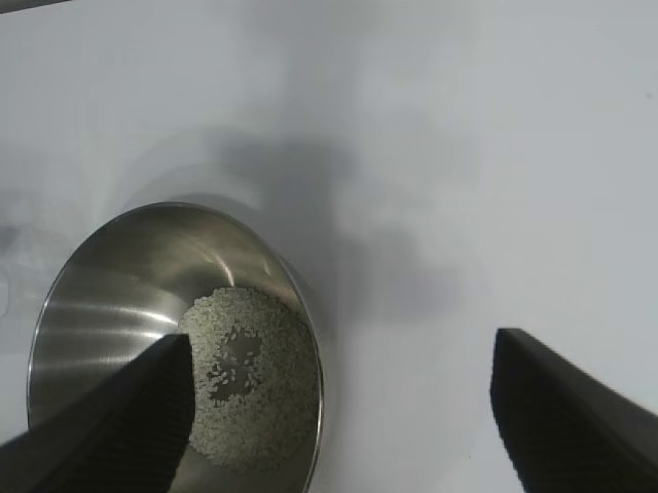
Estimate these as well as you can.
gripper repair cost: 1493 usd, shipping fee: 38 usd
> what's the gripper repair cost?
1493 usd
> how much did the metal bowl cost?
can't tell from the photo
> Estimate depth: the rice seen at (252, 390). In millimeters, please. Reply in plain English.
From where the picture was taken, the rice seen at (252, 390) is about 349 mm away.
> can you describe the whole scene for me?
a shiny metal bowl sits on a plain white surface, with a patch of small pale grains in the bottom of it. two dark, blurry gripper fingers poke in from the bottom of the view, one of them overlapping the bowl. the rest of the surface is mostly empty, with some soft shadows and reflections.
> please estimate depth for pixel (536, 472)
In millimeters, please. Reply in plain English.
The scene depth at pixel (536, 472) is 100 mm.
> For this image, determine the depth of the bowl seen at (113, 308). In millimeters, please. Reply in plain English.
The depth of the bowl seen at (113, 308) is 336 mm.
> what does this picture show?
a metal bowl with some small grains in it on a white surface, seen between dark gripper fingers.
